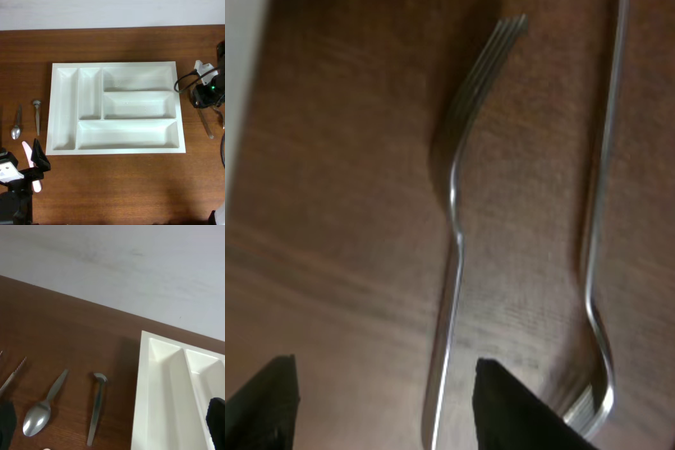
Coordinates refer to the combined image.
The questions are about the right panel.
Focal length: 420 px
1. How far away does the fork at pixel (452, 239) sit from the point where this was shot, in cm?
16.6 cm
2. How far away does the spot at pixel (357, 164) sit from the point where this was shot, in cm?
15.5 cm
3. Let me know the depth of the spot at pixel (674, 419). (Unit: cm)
19.6 cm
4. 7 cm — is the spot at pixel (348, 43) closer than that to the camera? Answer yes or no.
no
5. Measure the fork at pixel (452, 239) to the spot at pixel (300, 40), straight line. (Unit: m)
0.093 m
